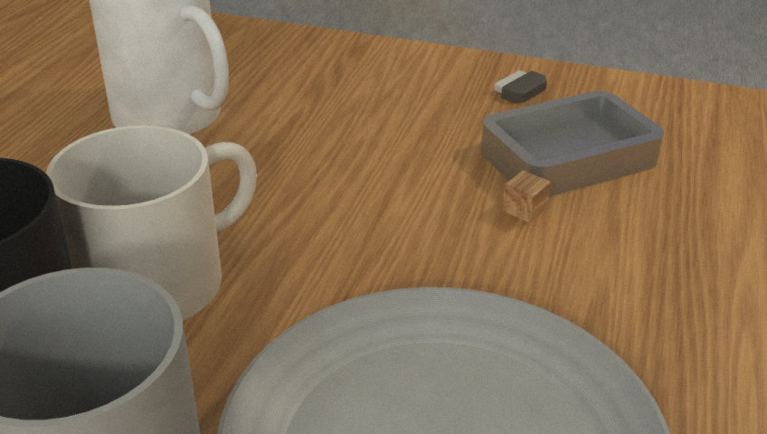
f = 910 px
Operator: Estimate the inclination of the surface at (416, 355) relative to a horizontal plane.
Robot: 0°
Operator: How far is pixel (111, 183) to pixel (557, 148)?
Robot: 11.9 inches
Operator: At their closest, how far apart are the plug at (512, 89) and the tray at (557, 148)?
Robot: 1.6 inches
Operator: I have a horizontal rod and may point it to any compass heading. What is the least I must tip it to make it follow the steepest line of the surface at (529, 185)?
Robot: 0°
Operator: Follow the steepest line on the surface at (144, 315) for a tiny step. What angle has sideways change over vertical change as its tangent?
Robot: 0°
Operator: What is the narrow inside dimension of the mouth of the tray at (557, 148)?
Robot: 2.3 inches
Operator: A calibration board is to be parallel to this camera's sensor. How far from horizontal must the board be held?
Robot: 55°
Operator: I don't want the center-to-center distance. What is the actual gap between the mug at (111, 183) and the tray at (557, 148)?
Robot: 6.8 inches
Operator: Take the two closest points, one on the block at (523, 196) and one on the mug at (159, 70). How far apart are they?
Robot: 8.0 inches
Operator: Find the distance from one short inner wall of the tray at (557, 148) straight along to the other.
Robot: 3.7 inches
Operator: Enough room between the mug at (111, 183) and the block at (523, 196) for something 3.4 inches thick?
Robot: yes
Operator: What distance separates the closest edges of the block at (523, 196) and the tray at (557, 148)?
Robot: 0.2 inches
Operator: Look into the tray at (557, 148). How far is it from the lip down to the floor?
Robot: 0.6 inches
